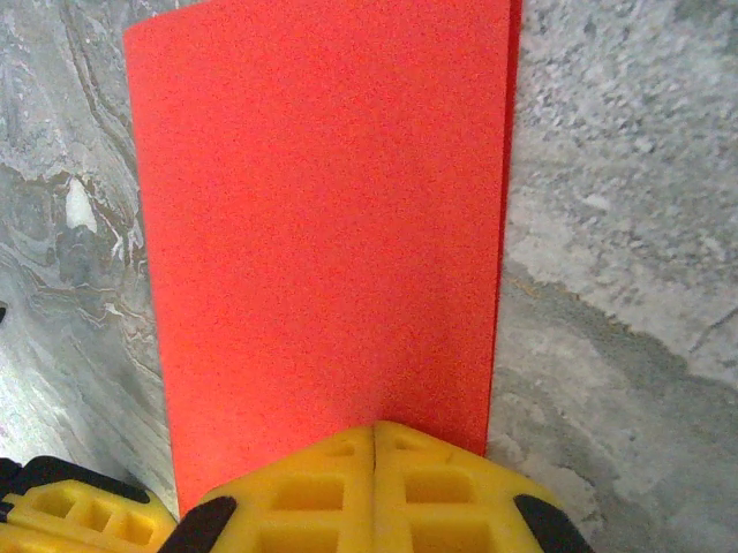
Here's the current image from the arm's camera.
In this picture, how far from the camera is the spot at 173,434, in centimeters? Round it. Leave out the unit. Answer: 14
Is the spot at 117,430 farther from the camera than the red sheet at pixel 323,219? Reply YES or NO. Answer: YES
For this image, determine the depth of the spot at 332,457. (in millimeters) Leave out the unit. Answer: 75
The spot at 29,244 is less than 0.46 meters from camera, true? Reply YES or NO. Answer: YES
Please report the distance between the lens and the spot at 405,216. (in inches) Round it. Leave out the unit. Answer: 3
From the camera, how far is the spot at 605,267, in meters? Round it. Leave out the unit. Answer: 0.07
